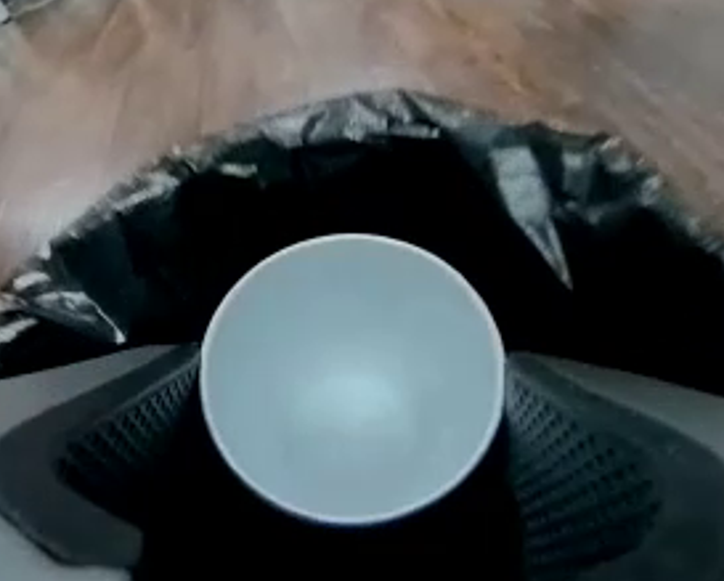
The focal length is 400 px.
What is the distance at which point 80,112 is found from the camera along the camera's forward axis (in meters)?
0.587

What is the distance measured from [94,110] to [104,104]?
2.2 cm

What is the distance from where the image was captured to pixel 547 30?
1.489 ft

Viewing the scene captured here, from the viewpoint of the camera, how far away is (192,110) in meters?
0.517

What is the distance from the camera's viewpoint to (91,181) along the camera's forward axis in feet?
1.603

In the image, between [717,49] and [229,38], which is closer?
[717,49]

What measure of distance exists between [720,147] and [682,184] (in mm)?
82

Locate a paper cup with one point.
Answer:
[354,375]

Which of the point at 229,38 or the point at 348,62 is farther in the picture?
the point at 229,38

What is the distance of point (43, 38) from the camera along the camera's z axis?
868 mm

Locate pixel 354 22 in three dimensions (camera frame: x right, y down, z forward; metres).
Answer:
(-0.012, -0.431, 0.548)

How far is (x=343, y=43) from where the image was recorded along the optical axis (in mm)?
526

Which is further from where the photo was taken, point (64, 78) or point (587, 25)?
point (64, 78)

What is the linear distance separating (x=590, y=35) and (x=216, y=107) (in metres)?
0.554

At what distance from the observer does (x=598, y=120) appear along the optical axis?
37.3 centimetres

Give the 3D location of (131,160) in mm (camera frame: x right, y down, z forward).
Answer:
(-327, -166, 492)

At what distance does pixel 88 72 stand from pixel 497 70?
82.4 cm

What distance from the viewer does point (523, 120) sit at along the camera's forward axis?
1.290 ft
